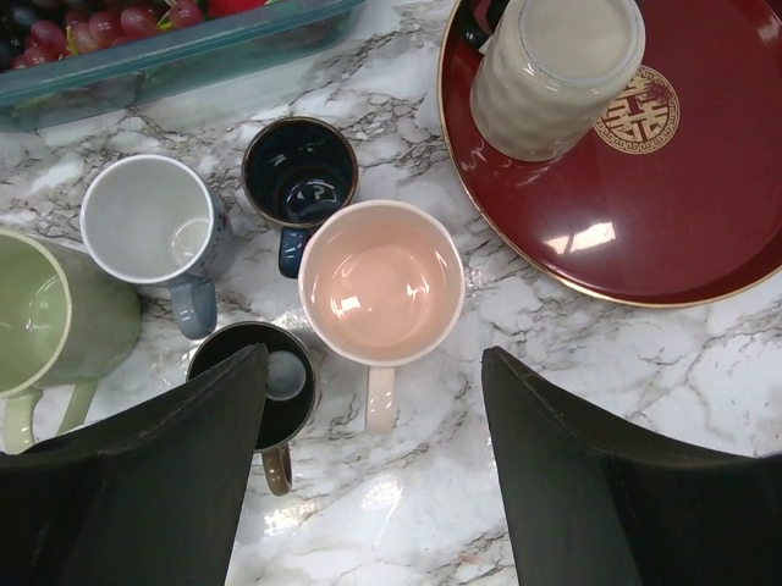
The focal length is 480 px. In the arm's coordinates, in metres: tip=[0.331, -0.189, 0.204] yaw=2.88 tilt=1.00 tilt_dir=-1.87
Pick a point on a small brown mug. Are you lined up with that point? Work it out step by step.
Small brown mug: at (299, 372)
Going straight down, the gripper lands at: (370, 359)
Offset right in the picture: about -0.041 m
Offset up in the picture: about -0.007 m
Picture right, in the arm's axes = (cos(yaw), sin(yaw)) = (cos(2.88), sin(2.88)) = (-0.966, 0.259)
Picture up, in the arm's axes = (-sin(yaw), cos(yaw)) = (-0.259, -0.966)
Move = offset right * picture right + offset up * picture up = -0.041 * (-0.966, 0.259) + (-0.007) * (-0.259, -0.966) = (0.041, -0.004) m
New position = tip + move = (0.331, -0.189) + (0.041, -0.004) = (0.372, -0.193) m
Length of the move = sqrt(0.041^2 + (-0.004)^2) = 0.041 m
Lined up (within 0.02 m)? 0.041 >= 0.02, so no
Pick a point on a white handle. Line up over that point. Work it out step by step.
White handle: at (381, 412)
Going straight down, the gripper lands at: (370, 359)
Offset right in the picture: about 0.006 m
Offset up in the picture: about -0.027 m
Picture right, in the arm's axes = (cos(yaw), sin(yaw)) = (cos(2.88), sin(2.88)) = (-0.966, 0.259)
Picture up, in the arm's axes = (-sin(yaw), cos(yaw)) = (-0.259, -0.966)
Move = offset right * picture right + offset up * picture up = 0.006 * (-0.966, 0.259) + (-0.027) * (-0.259, -0.966) = (0.001, 0.028) m
New position = tip + move = (0.331, -0.189) + (0.001, 0.028) = (0.332, -0.161) m
Length of the move = sqrt(0.001^2 + 0.028^2) = 0.028 m
Lined up before moving (within 0.02 m)? 0.028 >= 0.02, so no
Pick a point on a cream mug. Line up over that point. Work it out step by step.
Cream mug: at (381, 275)
Going straight down, the gripper lands at: (370, 359)
Offset right in the picture: about 0.008 m
Offset up in the picture: about 0.059 m
Picture right, in the arm's axes = (cos(yaw), sin(yaw)) = (cos(2.88), sin(2.88)) = (-0.966, 0.259)
Picture up, in the arm's axes = (-sin(yaw), cos(yaw)) = (-0.259, -0.966)
Move = offset right * picture right + offset up * picture up = 0.008 * (-0.966, 0.259) + 0.059 * (-0.259, -0.966) = (-0.023, -0.055) m
New position = tip + move = (0.331, -0.189) + (-0.023, -0.055) = (0.308, -0.244) m
Length of the move = sqrt((-0.023)^2 + (-0.055)^2) = 0.060 m
Lined up before moving (within 0.02 m)? 0.060 >= 0.02, so no
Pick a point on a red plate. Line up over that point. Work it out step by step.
Red plate: at (657, 214)
Going straight down, the gripper lands at: (370, 359)
Offset right in the picture: about 0.210 m
Offset up in the picture: about 0.106 m
Picture right, in the arm's axes = (cos(yaw), sin(yaw)) = (cos(2.88), sin(2.88)) = (-0.966, 0.259)
Picture up, in the arm's axes = (-sin(yaw), cos(yaw)) = (-0.259, -0.966)
Move = offset right * picture right + offset up * picture up = 0.210 * (-0.966, 0.259) + 0.106 * (-0.259, -0.966) = (-0.230, -0.048) m
New position = tip + move = (0.331, -0.189) + (-0.230, -0.048) = (0.101, -0.237) m
Length of the move = sqrt((-0.230)^2 + (-0.048)^2) = 0.235 m
Lined up before moving (within 0.02 m)? 0.235 >= 0.02, so no
